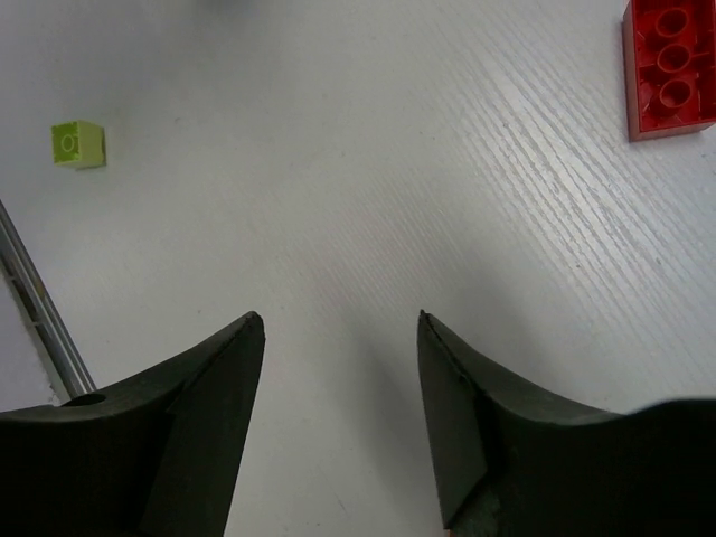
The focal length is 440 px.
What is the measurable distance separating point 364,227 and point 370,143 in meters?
0.05

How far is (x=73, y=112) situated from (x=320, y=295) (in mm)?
273

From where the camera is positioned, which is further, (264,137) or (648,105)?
(264,137)

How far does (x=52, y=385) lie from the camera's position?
0.39 m

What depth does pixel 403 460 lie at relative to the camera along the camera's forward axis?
27.9 cm

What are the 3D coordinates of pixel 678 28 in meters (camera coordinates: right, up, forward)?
(0.150, 0.116, 0.204)

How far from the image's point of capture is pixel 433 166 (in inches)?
10.28

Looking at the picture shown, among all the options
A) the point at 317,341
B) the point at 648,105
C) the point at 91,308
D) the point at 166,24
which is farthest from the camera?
the point at 91,308

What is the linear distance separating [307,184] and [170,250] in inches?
4.96

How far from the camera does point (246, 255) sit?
1.022ft

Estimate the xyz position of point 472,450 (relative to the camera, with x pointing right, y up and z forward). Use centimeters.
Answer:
(2.1, -3.2, 7.9)

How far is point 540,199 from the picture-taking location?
9.50 inches

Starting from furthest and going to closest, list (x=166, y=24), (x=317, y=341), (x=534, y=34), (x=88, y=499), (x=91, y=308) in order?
(x=91, y=308) > (x=166, y=24) > (x=317, y=341) > (x=534, y=34) > (x=88, y=499)

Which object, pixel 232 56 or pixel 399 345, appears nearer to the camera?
pixel 399 345

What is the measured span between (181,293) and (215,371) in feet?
0.84

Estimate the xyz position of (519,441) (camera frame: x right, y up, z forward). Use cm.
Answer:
(2.1, -2.1, 5.6)

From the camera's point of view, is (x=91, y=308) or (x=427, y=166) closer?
(x=427, y=166)

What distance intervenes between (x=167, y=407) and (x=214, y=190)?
0.27 metres

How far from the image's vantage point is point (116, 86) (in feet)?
1.14

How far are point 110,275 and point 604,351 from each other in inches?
14.34

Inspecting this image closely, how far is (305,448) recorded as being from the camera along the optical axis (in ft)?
1.00

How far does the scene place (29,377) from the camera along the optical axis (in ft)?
1.31

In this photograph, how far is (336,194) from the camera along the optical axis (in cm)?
28.5
